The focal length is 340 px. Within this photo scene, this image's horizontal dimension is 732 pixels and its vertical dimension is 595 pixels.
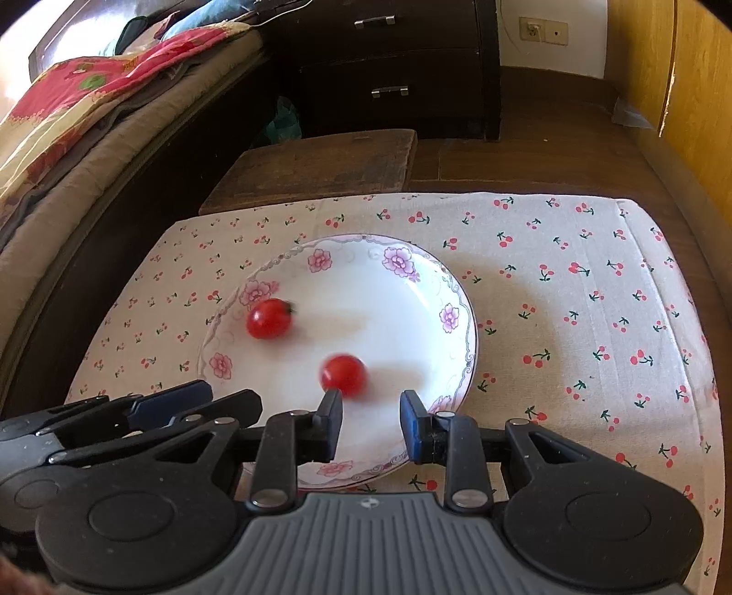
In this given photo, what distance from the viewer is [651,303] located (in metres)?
0.197

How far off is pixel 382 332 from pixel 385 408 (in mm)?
55

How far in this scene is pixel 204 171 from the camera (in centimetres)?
53.3

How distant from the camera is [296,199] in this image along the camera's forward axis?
0.365m

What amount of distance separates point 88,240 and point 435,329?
43.5 cm

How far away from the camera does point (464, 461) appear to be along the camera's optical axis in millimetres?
70

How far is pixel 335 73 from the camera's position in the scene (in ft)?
2.272

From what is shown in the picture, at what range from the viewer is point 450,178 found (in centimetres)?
73.1

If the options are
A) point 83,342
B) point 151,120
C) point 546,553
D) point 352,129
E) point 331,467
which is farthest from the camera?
point 352,129

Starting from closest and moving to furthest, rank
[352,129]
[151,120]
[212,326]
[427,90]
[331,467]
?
[331,467] < [212,326] < [151,120] < [427,90] < [352,129]

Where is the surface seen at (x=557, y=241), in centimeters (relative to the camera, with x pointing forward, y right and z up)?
(25.3, 16.0, 6.5)

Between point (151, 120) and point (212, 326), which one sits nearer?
point (212, 326)

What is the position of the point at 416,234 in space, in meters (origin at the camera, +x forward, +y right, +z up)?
(0.293, 0.042, 0.074)

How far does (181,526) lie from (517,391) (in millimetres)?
197

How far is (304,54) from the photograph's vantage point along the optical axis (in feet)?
2.132

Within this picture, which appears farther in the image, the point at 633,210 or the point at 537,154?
the point at 537,154

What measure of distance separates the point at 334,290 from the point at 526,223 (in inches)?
7.02

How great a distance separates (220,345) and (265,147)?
1.237ft

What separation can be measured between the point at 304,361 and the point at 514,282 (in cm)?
16.6

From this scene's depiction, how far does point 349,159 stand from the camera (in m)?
0.388

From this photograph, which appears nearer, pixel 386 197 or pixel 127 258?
pixel 386 197

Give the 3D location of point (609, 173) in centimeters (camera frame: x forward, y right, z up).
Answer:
(66.4, 62.5, 37.5)

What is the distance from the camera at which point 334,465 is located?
6.98 inches
